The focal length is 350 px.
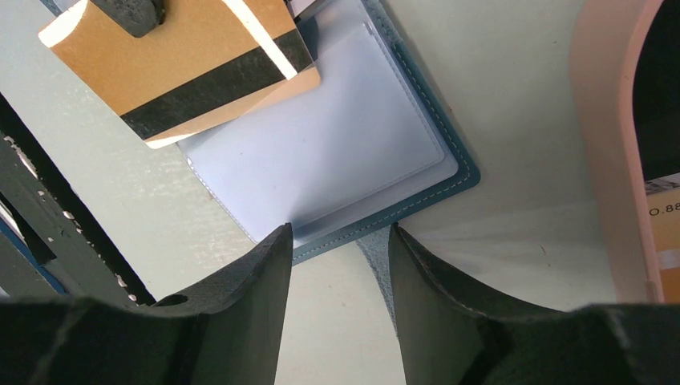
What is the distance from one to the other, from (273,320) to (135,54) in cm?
10.0

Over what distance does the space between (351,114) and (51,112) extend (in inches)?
5.91

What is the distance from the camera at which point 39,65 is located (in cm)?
15.2

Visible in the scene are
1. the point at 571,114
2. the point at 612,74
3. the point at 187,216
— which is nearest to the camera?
the point at 612,74

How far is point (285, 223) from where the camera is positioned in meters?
0.153

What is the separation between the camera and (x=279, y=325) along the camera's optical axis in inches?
4.66

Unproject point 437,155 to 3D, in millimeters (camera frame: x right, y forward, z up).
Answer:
(34, 123, 13)

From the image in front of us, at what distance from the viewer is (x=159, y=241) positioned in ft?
0.638

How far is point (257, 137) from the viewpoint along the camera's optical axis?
135mm

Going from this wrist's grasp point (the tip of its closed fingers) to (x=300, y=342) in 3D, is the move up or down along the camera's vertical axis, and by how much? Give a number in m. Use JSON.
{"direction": "down", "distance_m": 0.076}

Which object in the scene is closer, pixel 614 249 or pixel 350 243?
pixel 614 249

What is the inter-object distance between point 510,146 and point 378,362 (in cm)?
14.8

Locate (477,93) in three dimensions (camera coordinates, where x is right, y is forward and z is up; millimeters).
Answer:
(45, 115, 33)

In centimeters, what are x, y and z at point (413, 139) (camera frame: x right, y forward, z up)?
(2.5, 12.3, 1.9)

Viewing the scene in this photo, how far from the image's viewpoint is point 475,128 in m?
0.121

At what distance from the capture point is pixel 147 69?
12.0 cm

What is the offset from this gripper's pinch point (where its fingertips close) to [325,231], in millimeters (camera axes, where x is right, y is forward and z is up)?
(-6, 1, 0)

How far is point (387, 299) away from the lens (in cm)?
17.4

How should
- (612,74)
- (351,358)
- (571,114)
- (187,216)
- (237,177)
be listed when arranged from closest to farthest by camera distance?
(612,74)
(571,114)
(237,177)
(187,216)
(351,358)

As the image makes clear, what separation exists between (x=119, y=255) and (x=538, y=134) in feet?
0.766

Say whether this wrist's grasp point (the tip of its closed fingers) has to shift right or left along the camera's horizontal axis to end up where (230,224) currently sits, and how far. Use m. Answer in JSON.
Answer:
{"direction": "left", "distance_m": 0.055}

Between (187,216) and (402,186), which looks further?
(187,216)

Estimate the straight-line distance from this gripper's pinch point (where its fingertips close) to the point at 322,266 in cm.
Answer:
3.2

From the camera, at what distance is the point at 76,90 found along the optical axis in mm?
154

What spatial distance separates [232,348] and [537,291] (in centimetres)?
13.5

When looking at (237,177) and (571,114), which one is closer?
(571,114)

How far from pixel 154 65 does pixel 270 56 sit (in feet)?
0.138
